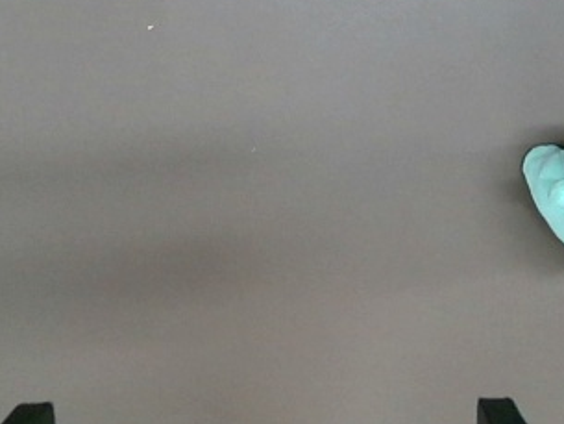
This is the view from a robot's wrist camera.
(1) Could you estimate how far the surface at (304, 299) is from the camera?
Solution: 66.5 cm.
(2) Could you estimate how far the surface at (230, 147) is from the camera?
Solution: 63.1 cm.
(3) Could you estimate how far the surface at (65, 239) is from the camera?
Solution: 65.1 cm.
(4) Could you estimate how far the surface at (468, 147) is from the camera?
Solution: 63.0 cm.
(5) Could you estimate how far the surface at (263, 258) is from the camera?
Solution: 65.6 cm.
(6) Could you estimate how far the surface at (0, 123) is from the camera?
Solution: 62.6 cm.
